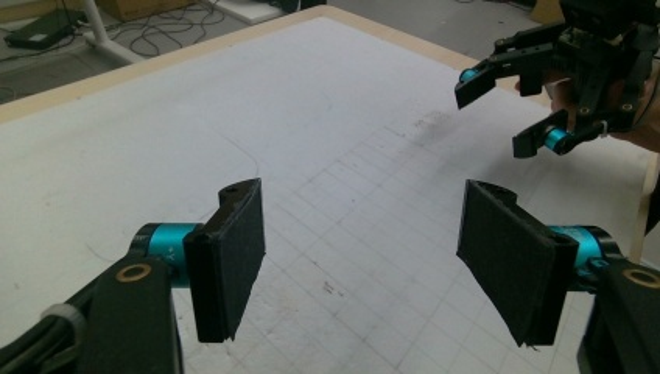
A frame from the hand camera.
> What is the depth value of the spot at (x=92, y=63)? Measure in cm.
~163.1 centimeters
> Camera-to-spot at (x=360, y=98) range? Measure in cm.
~40.6 centimeters
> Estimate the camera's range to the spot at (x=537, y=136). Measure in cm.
~25.3 centimeters
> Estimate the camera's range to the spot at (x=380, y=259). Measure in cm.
~25.2 centimeters
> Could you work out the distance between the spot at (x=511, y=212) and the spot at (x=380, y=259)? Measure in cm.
~17.9 centimeters
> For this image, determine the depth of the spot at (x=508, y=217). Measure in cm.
~8.0 centimeters
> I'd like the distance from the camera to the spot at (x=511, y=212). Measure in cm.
~8.0 centimeters
